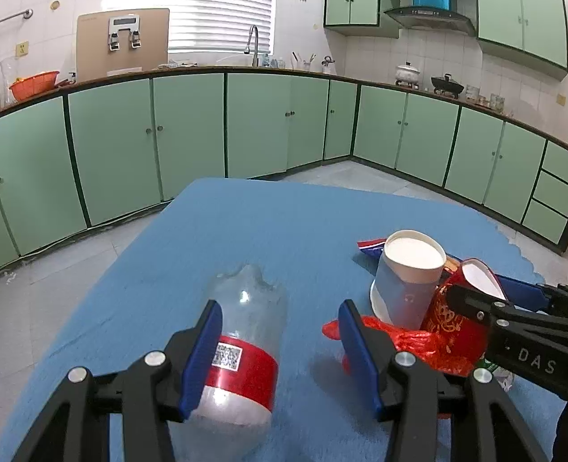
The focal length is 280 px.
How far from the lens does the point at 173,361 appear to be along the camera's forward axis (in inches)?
2.98

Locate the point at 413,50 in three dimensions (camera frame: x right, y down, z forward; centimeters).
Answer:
(127.4, -179.1, 206.1)

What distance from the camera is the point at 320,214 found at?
384 mm

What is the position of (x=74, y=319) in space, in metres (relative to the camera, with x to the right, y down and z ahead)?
(-0.198, 0.081, 0.194)

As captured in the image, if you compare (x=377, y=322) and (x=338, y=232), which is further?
(x=338, y=232)

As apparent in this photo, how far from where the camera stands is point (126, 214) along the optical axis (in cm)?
128.1

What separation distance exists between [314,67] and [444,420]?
2826 mm

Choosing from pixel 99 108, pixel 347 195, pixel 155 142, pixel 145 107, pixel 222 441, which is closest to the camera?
pixel 222 441

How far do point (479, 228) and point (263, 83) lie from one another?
4.985 ft

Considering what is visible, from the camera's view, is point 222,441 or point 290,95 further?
point 290,95

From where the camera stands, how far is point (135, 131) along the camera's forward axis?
3.742ft

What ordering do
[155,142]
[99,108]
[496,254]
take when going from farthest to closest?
[155,142], [99,108], [496,254]

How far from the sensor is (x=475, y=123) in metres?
1.54

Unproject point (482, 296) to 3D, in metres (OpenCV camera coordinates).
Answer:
(0.116, 0.037, 0.127)

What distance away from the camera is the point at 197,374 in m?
0.08

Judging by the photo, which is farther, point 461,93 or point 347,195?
point 461,93

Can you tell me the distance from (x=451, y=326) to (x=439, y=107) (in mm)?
2152

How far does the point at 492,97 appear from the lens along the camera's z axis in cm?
143.8

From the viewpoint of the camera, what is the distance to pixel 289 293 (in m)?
0.25

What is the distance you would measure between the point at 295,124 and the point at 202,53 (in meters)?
0.88

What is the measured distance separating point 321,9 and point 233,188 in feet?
9.12

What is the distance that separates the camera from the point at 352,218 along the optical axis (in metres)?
0.38

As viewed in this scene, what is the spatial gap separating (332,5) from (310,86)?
4.262 ft
